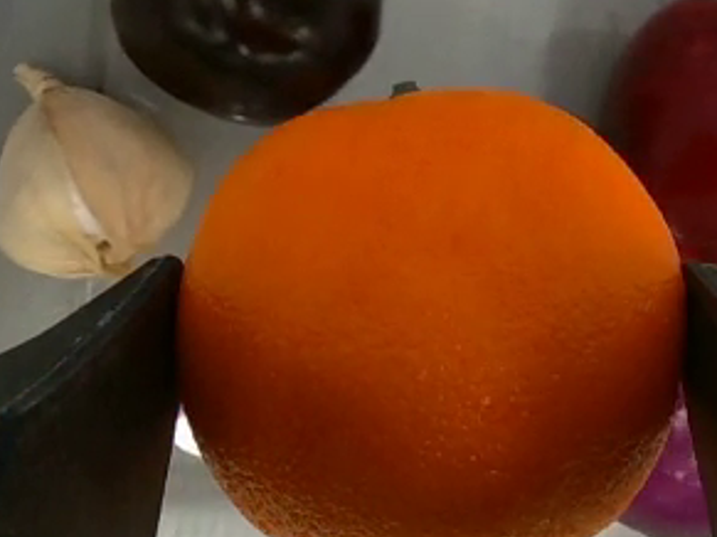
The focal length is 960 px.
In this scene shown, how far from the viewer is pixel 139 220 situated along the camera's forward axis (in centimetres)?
23.7

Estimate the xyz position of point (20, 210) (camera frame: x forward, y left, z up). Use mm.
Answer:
(229, 77, 14)

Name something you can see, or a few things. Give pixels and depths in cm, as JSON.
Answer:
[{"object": "garlic", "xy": [87, 181], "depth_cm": 22.8}]

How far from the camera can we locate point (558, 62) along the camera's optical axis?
1.012 feet

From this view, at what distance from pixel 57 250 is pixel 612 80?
161mm

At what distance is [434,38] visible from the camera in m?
0.295

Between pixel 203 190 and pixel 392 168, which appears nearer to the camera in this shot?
pixel 392 168

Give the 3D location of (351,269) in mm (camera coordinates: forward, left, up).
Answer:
(117, 1, 0)

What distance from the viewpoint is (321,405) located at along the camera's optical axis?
0.387ft

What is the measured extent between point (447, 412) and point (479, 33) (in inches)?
8.18

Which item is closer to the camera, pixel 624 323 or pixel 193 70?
pixel 624 323

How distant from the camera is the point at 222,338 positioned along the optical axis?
125 millimetres

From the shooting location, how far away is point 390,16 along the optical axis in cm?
29.0

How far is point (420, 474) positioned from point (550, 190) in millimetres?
38

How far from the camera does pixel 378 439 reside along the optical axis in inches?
4.59

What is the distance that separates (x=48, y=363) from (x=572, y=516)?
66 mm

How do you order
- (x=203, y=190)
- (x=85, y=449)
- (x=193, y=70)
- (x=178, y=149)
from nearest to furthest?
(x=85, y=449) < (x=193, y=70) < (x=178, y=149) < (x=203, y=190)

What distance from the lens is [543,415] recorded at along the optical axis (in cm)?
11.6
